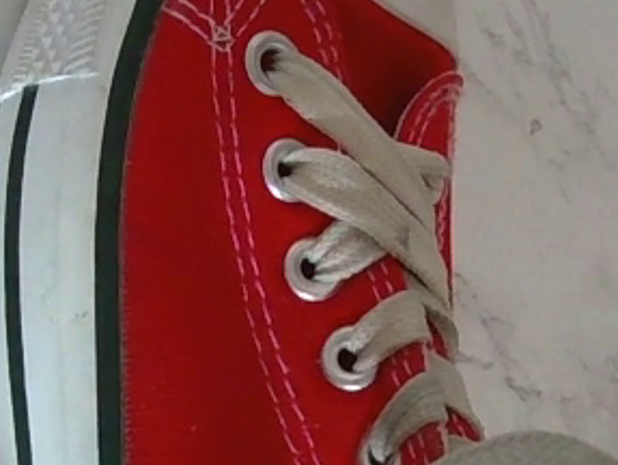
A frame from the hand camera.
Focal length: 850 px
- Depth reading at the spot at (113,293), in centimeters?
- 11.1 cm
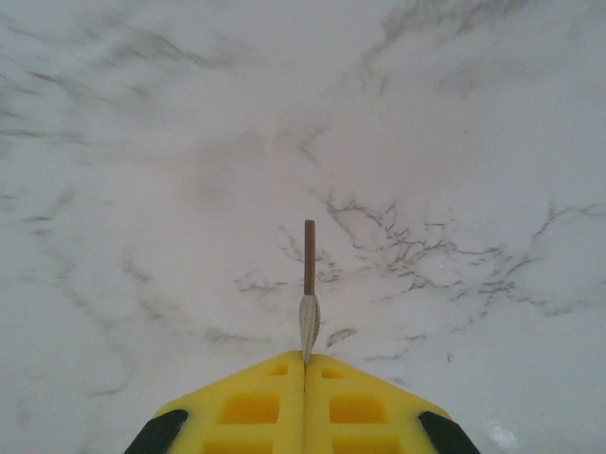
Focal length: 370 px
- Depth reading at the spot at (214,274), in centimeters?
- 17.4 cm
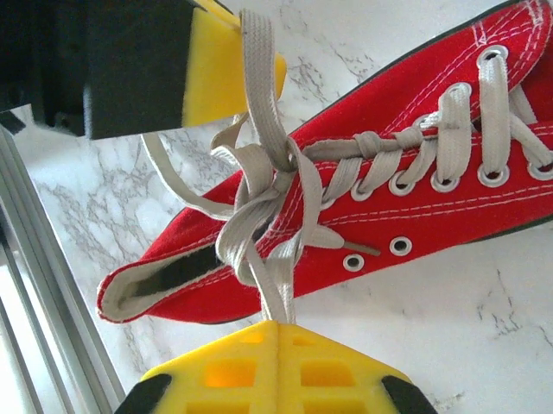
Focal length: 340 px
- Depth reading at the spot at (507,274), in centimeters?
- 14.9 cm
